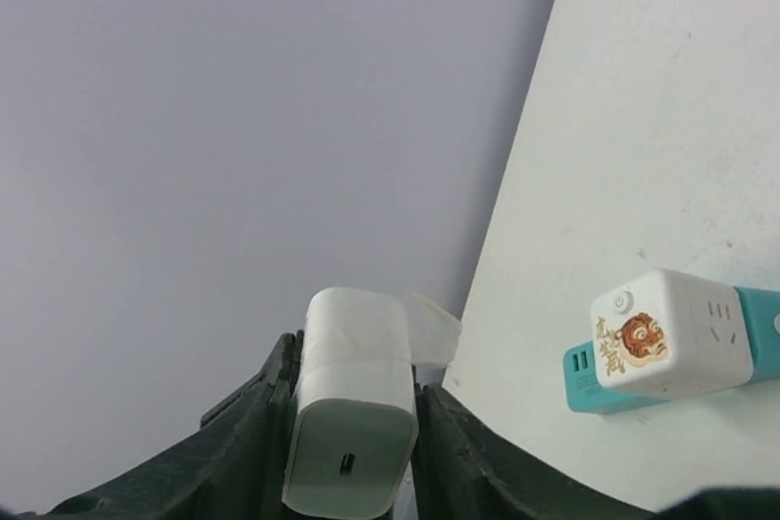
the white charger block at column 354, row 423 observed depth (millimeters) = 128
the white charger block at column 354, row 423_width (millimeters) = 26
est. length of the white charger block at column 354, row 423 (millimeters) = 58
